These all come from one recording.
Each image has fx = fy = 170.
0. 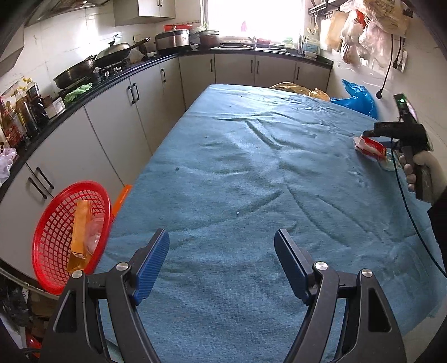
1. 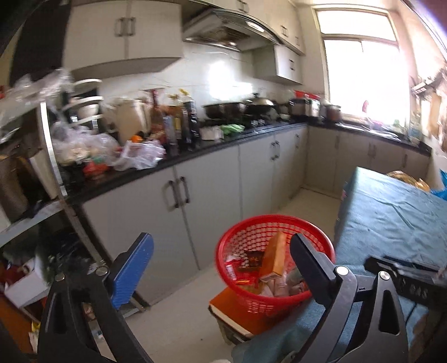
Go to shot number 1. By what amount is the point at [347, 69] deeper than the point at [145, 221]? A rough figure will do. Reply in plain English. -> by 701 mm
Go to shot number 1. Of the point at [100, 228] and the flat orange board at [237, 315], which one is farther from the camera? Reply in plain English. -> The point at [100, 228] is further away.
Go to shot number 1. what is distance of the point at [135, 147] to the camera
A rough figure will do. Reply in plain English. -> 546 mm, roughly.
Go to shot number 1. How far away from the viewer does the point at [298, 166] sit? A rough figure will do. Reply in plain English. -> It's 1597 mm away.
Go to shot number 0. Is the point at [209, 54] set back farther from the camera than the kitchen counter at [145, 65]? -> Yes.
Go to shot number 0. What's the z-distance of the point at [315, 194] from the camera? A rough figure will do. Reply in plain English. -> 226 mm.
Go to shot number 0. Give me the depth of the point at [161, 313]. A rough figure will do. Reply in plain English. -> Depth: 128 mm.
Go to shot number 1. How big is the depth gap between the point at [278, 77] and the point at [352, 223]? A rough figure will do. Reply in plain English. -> Just about 1206 mm.
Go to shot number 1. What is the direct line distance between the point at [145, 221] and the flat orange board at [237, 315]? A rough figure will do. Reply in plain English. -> roughly 502 mm
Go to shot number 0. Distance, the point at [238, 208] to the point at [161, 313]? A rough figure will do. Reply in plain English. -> About 153 mm, straight-line.
